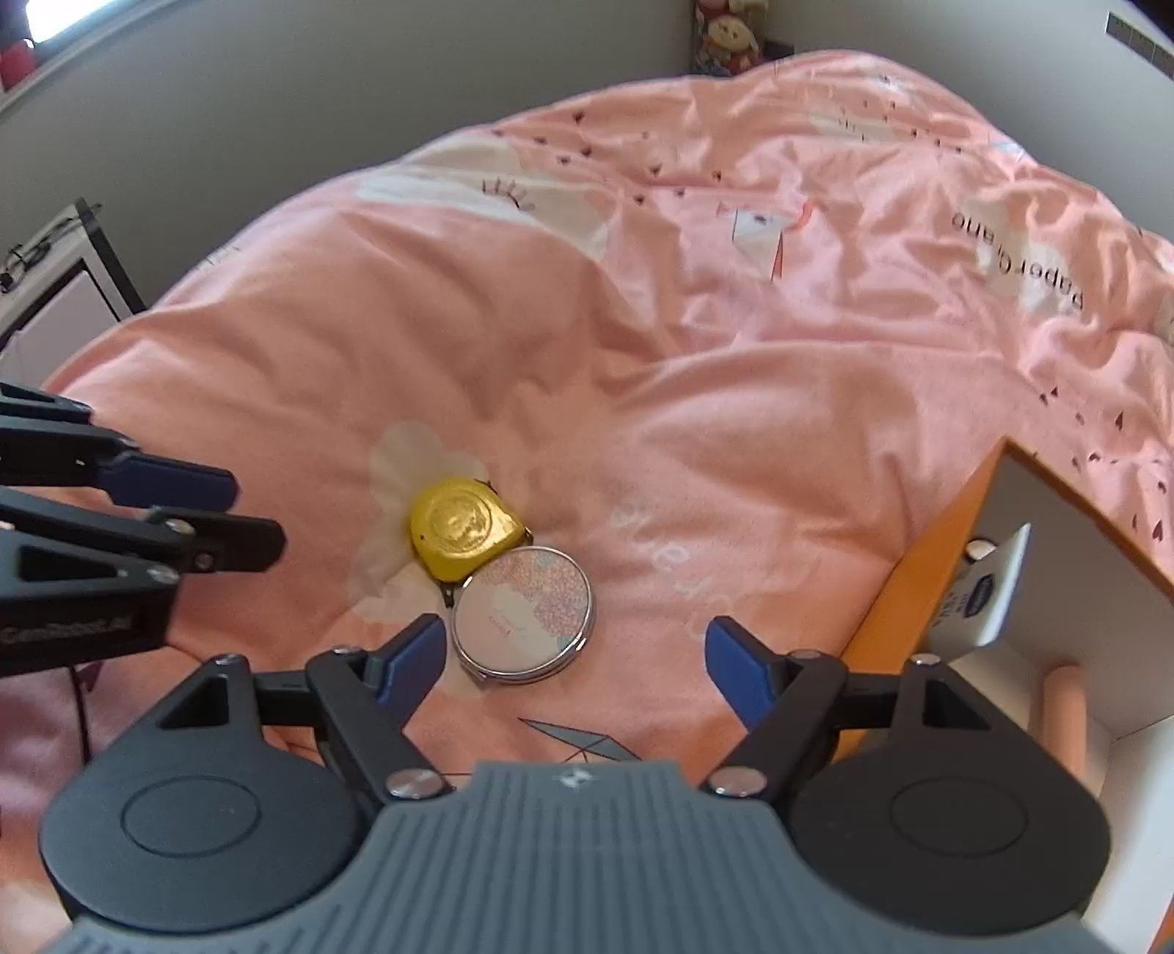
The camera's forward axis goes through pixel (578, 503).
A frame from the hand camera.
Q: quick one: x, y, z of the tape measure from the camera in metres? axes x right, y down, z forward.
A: (-0.059, 0.018, 0.284)
